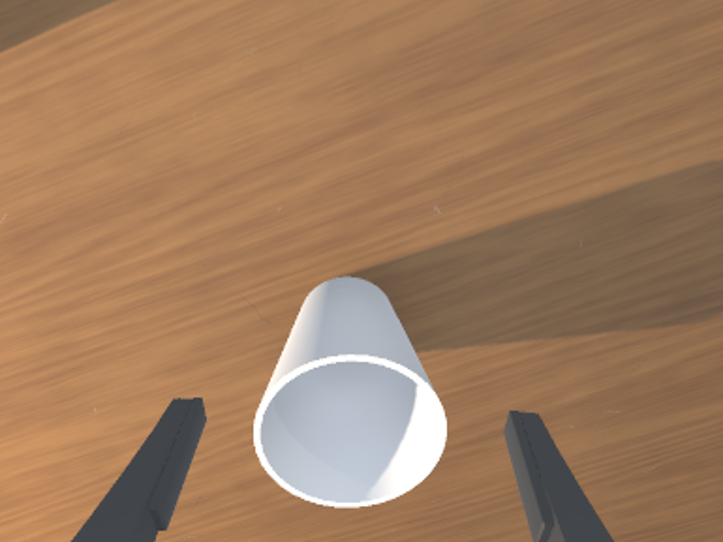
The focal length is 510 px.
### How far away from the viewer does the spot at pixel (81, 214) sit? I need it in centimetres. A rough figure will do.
29 cm

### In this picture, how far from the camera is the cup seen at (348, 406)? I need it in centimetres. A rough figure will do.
29 cm

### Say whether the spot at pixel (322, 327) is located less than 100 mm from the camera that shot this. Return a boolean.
False

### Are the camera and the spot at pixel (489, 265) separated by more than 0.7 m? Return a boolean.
False

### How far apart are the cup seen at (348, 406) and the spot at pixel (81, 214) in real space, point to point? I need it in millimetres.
185 mm

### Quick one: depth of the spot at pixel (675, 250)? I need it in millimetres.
311 mm

